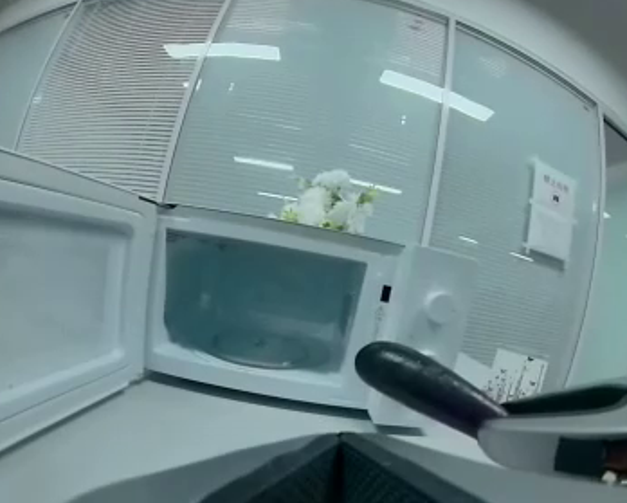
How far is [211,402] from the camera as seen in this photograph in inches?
12.58

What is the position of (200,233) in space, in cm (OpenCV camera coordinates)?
(-15.2, -2.7, 36.1)

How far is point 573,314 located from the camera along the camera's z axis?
1069mm

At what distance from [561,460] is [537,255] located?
1393mm

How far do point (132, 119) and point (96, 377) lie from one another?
4.071 ft

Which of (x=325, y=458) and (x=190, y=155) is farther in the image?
(x=190, y=155)

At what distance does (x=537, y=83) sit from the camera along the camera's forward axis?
114.6cm

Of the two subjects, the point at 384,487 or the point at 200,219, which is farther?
the point at 200,219

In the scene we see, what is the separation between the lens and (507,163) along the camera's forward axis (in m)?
1.100

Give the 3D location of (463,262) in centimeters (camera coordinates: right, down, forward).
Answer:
(18.8, 0.9, 31.3)

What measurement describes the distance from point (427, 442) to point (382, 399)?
0.091 m

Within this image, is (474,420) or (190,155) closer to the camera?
(474,420)

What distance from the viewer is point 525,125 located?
44.07 inches

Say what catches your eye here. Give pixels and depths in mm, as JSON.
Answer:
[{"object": "eggplant", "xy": [424, 383], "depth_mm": 155}]

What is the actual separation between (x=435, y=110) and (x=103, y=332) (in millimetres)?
1343

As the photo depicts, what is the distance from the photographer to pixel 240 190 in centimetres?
106.3

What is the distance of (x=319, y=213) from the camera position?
0.428 metres

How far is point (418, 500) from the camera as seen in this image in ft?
0.168
